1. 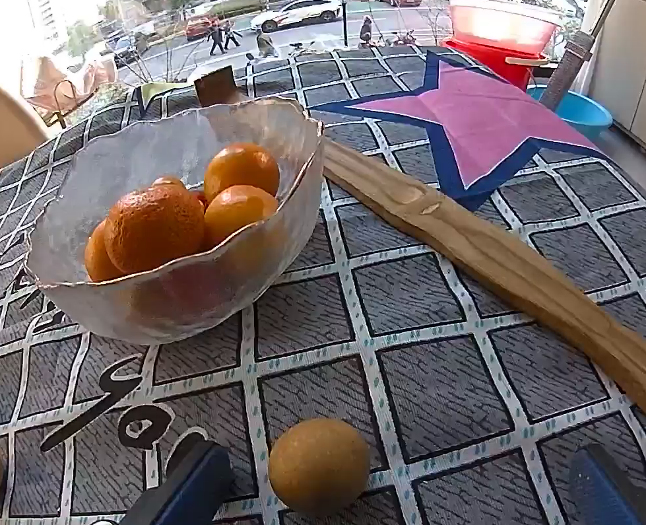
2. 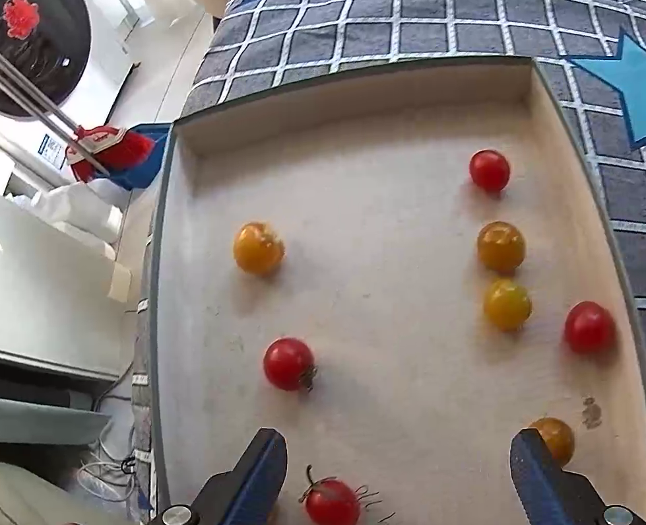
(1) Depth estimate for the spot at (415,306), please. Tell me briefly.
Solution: Roughly 18.3cm.
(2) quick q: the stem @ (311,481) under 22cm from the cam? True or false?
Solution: True
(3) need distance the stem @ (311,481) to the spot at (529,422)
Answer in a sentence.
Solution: It comes to 10.2cm.
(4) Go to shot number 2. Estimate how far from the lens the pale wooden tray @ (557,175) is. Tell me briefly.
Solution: Roughly 18.8cm.
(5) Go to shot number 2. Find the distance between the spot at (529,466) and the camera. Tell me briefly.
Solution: 8.0cm from the camera.
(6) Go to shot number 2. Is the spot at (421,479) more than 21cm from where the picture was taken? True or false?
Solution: False
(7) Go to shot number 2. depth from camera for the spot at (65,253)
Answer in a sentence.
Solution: It's 74.3cm away.
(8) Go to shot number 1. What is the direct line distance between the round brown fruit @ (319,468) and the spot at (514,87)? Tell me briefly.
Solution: 30.9cm or so.
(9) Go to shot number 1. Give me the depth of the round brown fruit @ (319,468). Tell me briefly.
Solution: 8.7cm.
